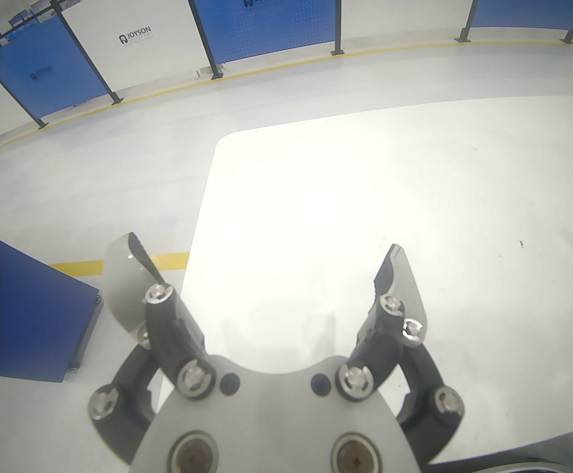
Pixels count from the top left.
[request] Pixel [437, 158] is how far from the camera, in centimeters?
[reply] Its depth is about 38.0 cm.
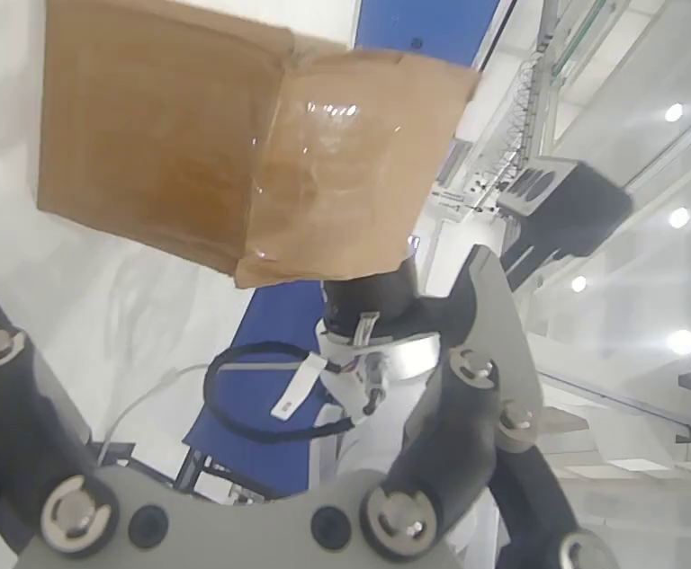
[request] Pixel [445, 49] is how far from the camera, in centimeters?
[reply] Its depth is about 335.2 cm.
